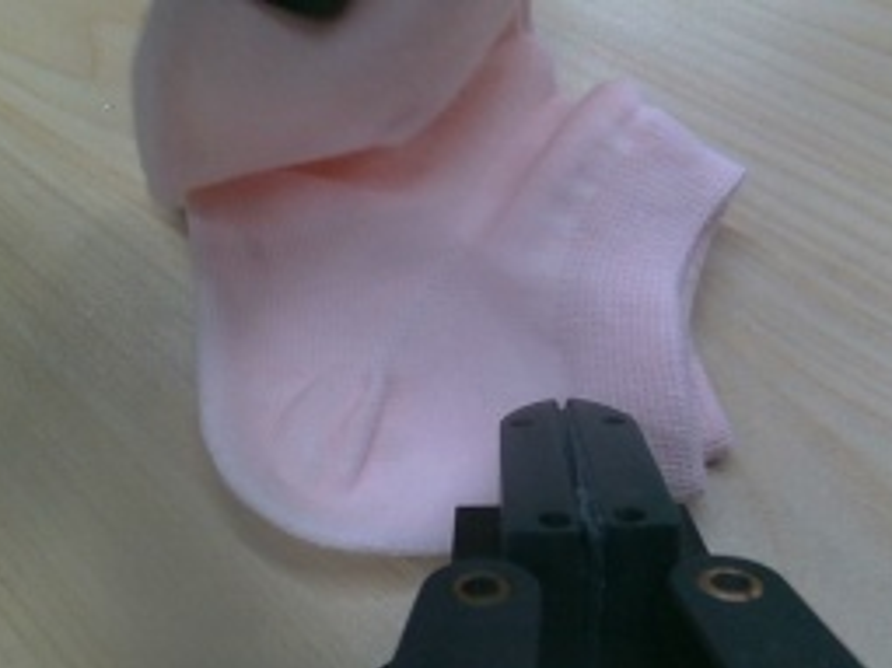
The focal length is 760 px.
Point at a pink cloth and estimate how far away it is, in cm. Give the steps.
Location: (449, 274)
Edges: (201, 351), (703, 239)
Apparent span = √((703 - 201)² + (351 - 239)²) = 514 px
Actual span ≈ 8.6 cm
Depth = focal length × actual span / apparent span = 760 × 8.6 / 514 = 12.7 cm
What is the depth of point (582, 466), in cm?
8.1
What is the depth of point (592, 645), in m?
0.07
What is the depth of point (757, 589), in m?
0.07
